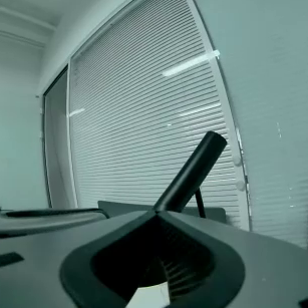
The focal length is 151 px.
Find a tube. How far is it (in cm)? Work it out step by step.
Pixel: (189, 171)
Opposite edges: (181, 168), (201, 183)
Apparent span = sqrt((201 - 181)^2 + (183 - 168)^2) = 25 px
Actual span: about 4.3 cm
Distance = focal length * actual span / apparent span = 151 * 4.3 / 25 = 26.0 cm
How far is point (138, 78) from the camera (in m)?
0.820
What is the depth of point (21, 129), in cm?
155.7
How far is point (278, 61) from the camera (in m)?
0.452
